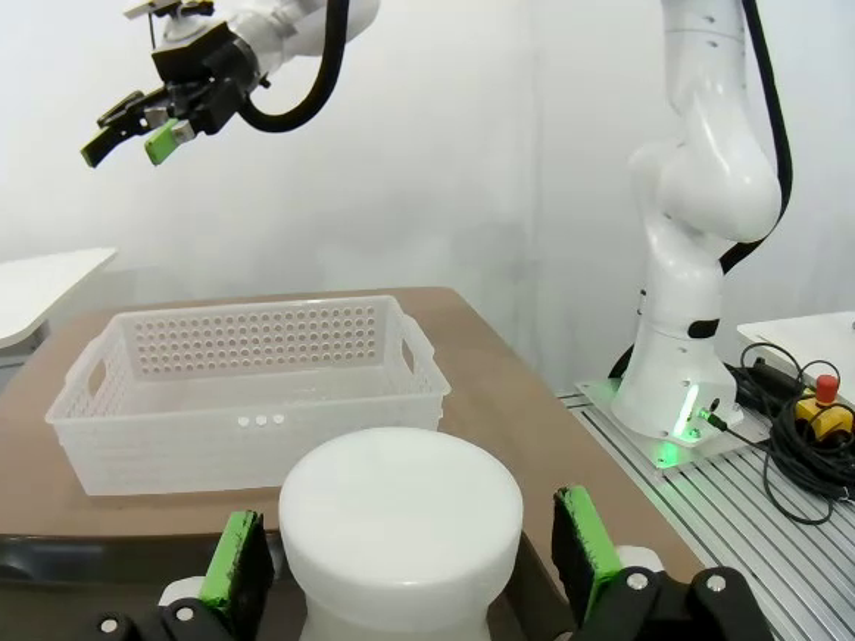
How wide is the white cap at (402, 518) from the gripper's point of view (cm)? 5.3 cm
